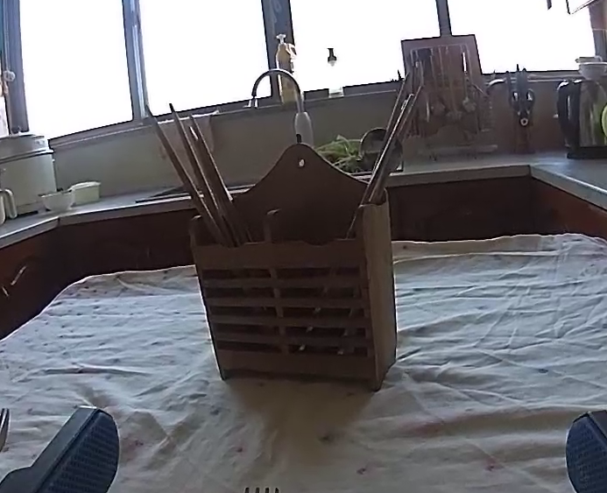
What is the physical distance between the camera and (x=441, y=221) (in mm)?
1403

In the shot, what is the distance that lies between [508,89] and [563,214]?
75.9cm

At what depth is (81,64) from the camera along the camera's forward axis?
2.27 m

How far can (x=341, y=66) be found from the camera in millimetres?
2045

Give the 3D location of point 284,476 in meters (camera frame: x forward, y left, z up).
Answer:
(0.301, 0.013, -0.137)

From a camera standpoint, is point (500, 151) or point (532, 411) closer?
point (532, 411)

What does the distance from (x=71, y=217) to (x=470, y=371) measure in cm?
149.0

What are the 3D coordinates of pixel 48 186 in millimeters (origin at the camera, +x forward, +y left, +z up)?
(1884, 971, 227)

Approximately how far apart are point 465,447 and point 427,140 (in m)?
1.56

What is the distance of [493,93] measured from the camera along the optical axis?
166.9 centimetres

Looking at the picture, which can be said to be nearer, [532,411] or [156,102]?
[532,411]

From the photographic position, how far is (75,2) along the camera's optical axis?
2.20m

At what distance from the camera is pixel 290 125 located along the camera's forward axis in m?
1.95

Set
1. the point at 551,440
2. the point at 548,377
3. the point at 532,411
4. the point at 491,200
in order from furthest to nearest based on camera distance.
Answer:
the point at 491,200 → the point at 548,377 → the point at 532,411 → the point at 551,440

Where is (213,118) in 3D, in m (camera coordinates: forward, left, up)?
(2.016, 0.349, 0.489)

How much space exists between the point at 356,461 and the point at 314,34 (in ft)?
6.60

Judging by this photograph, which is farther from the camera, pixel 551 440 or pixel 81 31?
pixel 81 31

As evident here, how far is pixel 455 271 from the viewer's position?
0.65 m

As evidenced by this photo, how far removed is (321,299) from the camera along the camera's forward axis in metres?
0.40

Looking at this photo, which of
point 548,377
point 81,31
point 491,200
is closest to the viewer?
point 548,377

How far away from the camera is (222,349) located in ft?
1.46

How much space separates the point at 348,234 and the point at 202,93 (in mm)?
1980

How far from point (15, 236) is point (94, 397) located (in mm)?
1164
